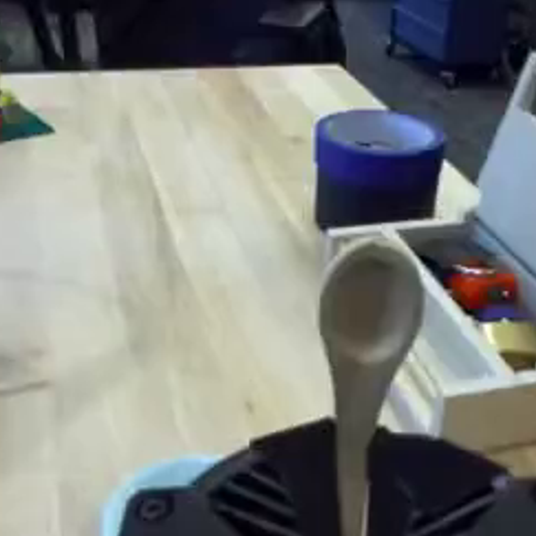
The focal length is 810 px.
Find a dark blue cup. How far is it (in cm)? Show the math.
Position in the image: (376, 168)
Opposite edges: (316, 169), (442, 165)
Span in the image = √((442 − 316)² + (169 − 165)²) = 126 px
Actual span ≈ 9.1 cm
Distance from the camera = focal length × actual span ÷ span in the image = 810 × 9.1 ÷ 126 = 58.5 cm
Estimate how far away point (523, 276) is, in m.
0.497
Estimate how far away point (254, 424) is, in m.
0.424
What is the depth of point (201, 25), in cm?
183.0
